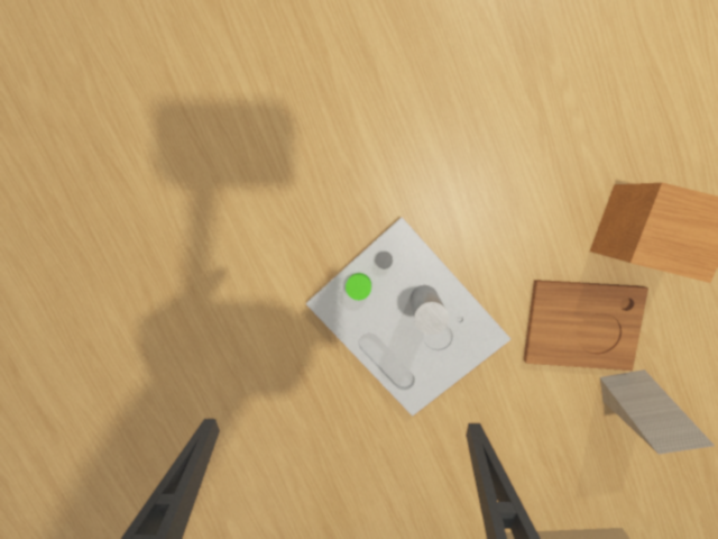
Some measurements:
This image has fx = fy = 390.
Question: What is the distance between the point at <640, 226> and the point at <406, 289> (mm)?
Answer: 195mm

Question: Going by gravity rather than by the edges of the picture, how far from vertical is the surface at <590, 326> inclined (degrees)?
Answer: 89 degrees

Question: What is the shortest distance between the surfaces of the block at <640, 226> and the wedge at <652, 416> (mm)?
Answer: 102mm

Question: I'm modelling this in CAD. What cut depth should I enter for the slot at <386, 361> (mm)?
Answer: 8mm

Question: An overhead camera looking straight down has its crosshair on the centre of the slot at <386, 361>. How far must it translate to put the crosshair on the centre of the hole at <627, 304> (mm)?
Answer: 233mm

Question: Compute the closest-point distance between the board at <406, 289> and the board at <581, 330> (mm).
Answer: 19mm

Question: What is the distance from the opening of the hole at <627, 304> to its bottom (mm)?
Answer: 8mm

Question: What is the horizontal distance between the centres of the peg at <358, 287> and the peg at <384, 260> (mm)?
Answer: 35mm

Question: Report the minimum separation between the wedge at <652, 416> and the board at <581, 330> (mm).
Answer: 5mm

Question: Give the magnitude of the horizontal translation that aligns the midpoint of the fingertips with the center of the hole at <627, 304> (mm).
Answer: 242mm

